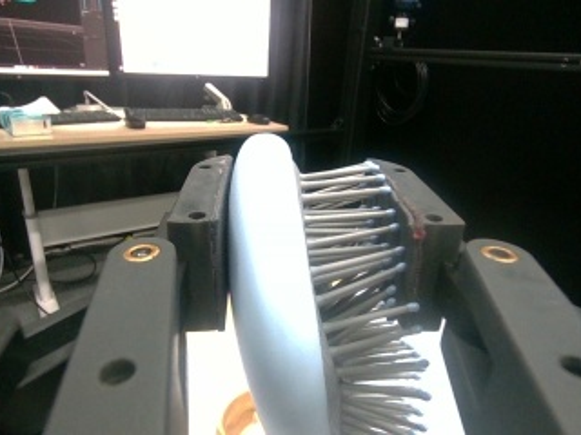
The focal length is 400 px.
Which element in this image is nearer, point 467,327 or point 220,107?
point 467,327

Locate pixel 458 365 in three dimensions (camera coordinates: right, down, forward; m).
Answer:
(0.033, 0.029, 0.078)

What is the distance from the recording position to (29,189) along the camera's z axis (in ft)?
4.51

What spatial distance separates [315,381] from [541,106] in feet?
4.13

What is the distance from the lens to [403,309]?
8.9cm

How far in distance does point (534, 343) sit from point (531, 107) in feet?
4.14

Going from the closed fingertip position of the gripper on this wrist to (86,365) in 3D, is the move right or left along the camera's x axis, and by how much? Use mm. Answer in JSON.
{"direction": "left", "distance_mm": 29}

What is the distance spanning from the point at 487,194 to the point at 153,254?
132.8 centimetres

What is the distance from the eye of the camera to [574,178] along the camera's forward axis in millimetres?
1042

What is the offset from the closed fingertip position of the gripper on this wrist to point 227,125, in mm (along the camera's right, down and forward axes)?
(-234, -334, 1342)

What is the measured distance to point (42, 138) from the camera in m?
1.04

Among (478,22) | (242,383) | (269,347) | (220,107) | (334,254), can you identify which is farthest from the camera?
(220,107)

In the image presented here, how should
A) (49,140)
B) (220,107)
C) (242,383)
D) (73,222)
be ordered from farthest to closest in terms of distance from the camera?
(220,107), (73,222), (49,140), (242,383)

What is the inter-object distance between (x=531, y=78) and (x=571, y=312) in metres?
1.25

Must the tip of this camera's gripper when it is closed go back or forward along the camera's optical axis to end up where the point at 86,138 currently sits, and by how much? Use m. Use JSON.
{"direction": "forward", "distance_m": 0.967}

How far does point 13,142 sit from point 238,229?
3.774 ft

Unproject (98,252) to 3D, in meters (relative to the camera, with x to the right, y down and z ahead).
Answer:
(-0.995, 0.184, 2.009)

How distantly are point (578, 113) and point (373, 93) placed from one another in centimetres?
67.8

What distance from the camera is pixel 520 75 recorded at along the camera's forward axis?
1110mm

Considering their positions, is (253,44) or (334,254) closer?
(334,254)

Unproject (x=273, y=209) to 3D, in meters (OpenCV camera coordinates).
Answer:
(-0.004, -0.002, 0.087)

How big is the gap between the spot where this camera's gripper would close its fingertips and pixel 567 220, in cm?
121.2

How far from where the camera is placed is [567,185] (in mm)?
1057

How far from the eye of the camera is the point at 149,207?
5.749ft

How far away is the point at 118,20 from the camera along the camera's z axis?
1400 millimetres

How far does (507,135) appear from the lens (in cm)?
116.5

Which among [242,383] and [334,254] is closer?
[334,254]
